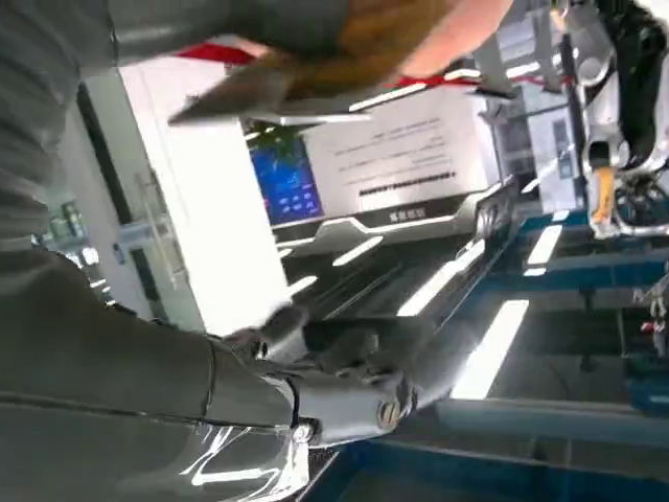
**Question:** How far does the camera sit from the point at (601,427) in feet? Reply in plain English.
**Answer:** About 6.8 ft from the camera.

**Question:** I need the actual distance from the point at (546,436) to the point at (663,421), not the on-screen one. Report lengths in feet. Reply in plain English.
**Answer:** The distance is about 1.7 ft.

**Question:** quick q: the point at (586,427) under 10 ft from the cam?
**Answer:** yes

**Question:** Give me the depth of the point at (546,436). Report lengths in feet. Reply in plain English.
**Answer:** Roughly 7.2 ft from the viewpoint.

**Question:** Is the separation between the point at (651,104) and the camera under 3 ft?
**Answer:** no

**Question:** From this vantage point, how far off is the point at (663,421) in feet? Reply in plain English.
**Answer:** I'd estimate 6.3 ft.

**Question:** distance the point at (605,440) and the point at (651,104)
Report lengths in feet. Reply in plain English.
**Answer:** I get 5.0 ft.

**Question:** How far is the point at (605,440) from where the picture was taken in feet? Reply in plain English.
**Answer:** Close to 6.8 ft.

